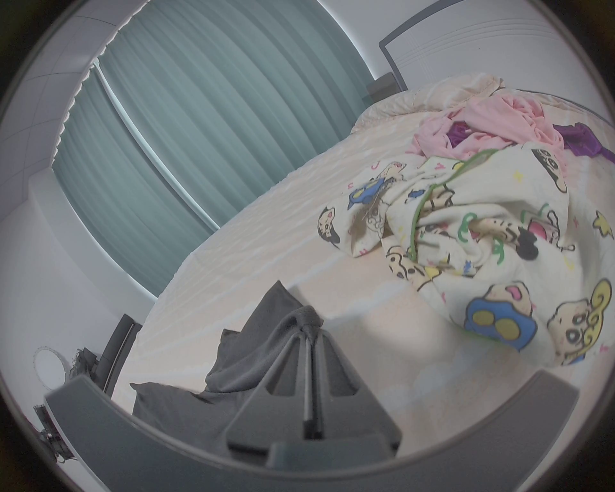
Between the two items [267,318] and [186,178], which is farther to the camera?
[186,178]

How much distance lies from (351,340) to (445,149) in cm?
21.9

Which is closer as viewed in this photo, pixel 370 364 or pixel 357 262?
pixel 370 364

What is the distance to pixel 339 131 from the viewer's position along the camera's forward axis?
44.87 inches

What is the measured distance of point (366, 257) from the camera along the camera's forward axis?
0.567 feet

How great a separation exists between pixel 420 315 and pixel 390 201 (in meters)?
0.095

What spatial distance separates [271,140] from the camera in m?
1.094

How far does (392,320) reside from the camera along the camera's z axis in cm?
11.3

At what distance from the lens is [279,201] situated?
1.922 ft

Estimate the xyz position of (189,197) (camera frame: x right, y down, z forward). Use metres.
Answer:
(-1.003, -0.420, 1.200)

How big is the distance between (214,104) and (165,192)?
0.844m

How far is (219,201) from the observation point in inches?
50.56

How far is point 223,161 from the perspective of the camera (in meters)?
1.121

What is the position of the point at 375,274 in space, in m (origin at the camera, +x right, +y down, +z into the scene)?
(0.067, 0.027, 0.152)

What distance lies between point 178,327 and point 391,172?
1.779 feet

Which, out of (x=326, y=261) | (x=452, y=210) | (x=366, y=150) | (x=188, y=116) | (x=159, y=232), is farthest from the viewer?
(x=159, y=232)

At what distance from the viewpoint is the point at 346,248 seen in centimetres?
17.5

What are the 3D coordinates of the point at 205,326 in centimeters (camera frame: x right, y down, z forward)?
(-18.8, 14.8, 26.1)

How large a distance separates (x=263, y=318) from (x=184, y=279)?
0.716m

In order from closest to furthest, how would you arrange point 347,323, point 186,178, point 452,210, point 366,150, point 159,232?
point 452,210 < point 347,323 < point 366,150 < point 186,178 < point 159,232

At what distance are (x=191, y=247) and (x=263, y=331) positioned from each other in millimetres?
1727

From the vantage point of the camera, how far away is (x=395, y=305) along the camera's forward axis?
12.0 centimetres

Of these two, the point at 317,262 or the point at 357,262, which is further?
the point at 317,262
